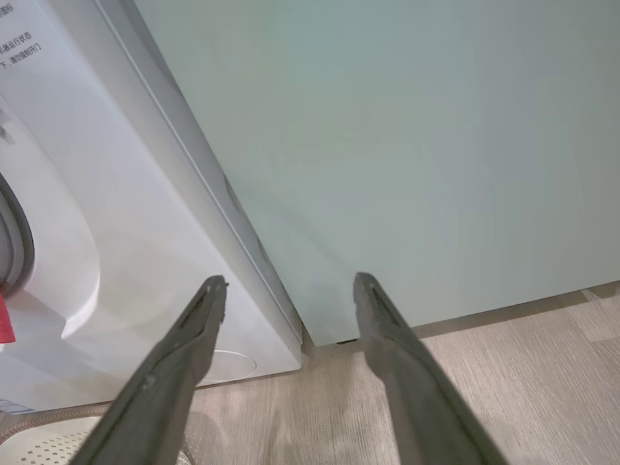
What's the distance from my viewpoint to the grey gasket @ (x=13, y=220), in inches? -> 10.1
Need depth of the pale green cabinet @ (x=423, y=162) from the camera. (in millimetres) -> 254
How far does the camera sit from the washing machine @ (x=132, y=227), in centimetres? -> 25.5
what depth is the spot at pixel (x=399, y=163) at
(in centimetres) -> 25.2
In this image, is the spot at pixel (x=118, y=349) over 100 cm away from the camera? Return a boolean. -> False
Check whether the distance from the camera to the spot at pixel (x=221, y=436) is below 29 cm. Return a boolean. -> False
